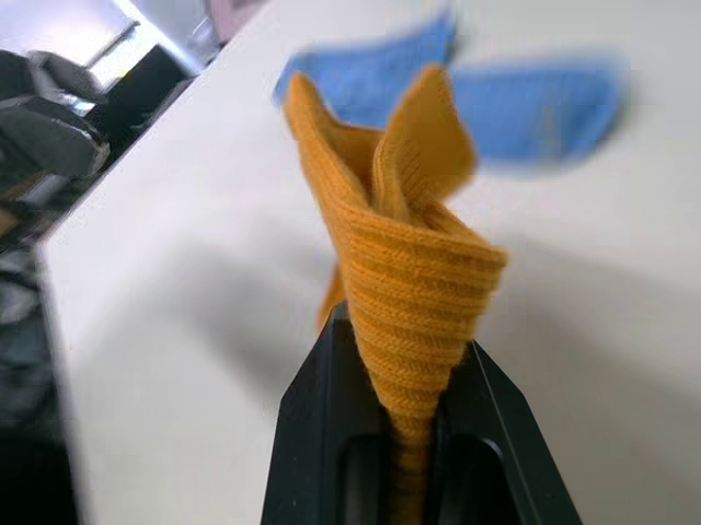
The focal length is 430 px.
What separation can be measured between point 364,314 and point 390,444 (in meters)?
0.019

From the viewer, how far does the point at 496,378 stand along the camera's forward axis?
0.218ft

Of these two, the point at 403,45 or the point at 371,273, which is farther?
the point at 403,45

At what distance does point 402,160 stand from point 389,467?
49mm

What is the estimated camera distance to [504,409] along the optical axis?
0.061 metres

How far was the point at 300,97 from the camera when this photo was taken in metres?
0.081

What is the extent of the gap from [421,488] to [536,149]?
0.210 meters

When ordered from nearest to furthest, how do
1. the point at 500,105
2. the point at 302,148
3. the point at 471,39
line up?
the point at 302,148
the point at 500,105
the point at 471,39

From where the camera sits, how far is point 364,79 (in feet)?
1.152

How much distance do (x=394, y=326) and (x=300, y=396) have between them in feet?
0.061

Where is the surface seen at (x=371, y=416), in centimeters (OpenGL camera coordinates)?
(0.3, -2.1, -5.7)

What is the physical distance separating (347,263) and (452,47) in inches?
12.38

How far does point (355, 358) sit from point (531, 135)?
20.9 centimetres

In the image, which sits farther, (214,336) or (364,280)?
(214,336)

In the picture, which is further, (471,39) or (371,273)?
(471,39)

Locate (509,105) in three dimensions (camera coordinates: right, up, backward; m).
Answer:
(0.094, 0.090, -0.247)

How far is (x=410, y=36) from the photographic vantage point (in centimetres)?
34.4

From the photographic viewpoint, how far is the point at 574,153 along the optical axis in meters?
0.215

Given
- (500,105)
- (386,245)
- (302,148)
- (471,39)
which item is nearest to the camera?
(386,245)

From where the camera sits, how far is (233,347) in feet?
0.878

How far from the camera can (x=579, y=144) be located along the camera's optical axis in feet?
0.704

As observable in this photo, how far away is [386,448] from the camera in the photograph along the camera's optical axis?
58 millimetres

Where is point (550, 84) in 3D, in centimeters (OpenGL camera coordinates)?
(11.2, 9.8, -23.6)
